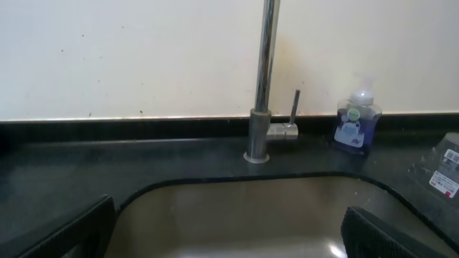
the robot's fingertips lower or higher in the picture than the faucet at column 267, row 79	lower
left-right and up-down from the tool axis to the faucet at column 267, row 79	right by 5.7 cm, then down by 3.0 cm
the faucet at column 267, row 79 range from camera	38.4 cm
